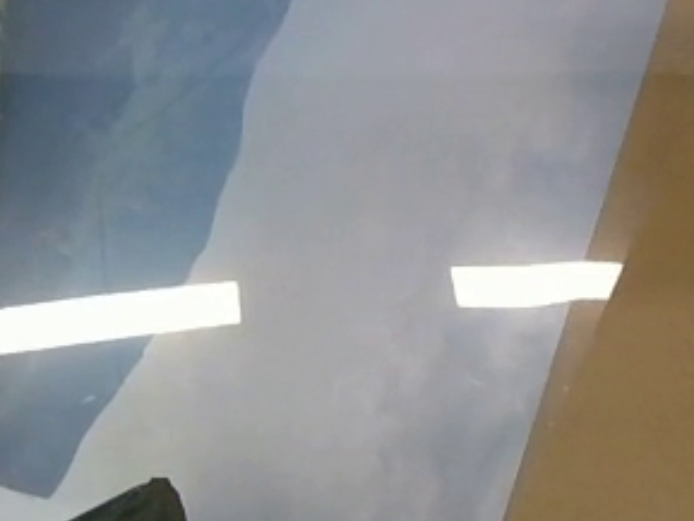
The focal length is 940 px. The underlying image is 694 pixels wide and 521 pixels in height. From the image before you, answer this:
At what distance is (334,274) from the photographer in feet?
0.99

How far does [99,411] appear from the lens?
287 millimetres

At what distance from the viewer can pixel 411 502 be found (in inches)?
11.58

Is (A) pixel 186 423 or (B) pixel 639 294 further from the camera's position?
(B) pixel 639 294

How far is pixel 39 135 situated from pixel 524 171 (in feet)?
0.49

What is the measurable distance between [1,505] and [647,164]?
0.760 ft

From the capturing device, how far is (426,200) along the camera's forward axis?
30.9cm

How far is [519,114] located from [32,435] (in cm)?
18.2

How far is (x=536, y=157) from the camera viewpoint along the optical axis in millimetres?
316

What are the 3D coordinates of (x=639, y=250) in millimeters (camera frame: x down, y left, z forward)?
(-4, -100, 317)

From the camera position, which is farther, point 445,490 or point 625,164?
point 625,164

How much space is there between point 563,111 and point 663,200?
4.7 centimetres

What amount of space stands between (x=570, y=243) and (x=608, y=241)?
14 mm

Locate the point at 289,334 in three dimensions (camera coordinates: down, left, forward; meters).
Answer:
(0.023, 0.017, 0.297)

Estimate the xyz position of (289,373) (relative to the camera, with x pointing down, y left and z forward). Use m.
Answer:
(0.035, 0.017, 0.296)

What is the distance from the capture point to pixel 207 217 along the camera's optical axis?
0.30m

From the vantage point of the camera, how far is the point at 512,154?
1.035 ft

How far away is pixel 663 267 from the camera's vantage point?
317mm

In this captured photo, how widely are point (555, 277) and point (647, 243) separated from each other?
0.118 feet

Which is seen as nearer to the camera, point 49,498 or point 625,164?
point 49,498

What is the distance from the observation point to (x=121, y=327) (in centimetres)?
29.1
